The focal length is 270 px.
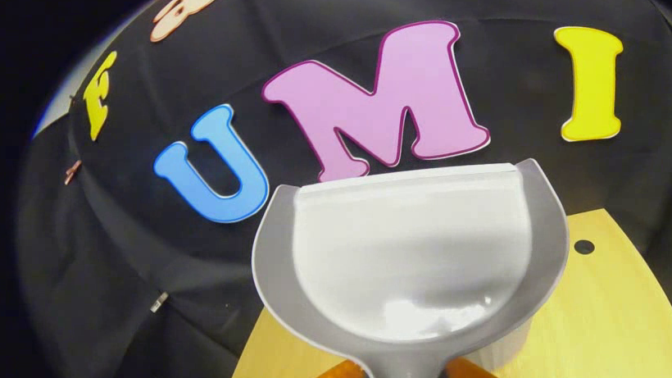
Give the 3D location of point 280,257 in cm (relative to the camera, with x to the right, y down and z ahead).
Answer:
(-3.9, 5.0, 17.1)

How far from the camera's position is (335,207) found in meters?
0.192

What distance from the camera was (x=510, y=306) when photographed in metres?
0.106

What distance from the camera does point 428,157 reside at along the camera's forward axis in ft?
1.625

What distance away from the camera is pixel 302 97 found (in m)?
0.472

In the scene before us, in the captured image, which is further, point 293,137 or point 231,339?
point 231,339

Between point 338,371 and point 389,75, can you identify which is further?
point 389,75

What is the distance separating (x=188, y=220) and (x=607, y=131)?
1124 millimetres

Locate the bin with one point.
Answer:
[507,348]

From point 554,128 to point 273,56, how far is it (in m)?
0.561

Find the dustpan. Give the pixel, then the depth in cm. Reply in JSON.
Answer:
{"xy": [407, 264], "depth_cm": 15.2}

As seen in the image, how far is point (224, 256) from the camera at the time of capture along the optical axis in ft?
2.550

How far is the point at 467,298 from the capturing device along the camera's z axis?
0.125 metres

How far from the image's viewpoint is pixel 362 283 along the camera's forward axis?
0.155 meters

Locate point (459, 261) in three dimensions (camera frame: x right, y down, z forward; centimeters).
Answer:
(7.4, 4.9, 14.0)

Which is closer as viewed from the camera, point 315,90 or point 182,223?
point 315,90

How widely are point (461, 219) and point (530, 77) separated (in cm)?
40.5

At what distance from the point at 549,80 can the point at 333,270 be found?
50.4cm

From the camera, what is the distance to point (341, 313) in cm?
14.6
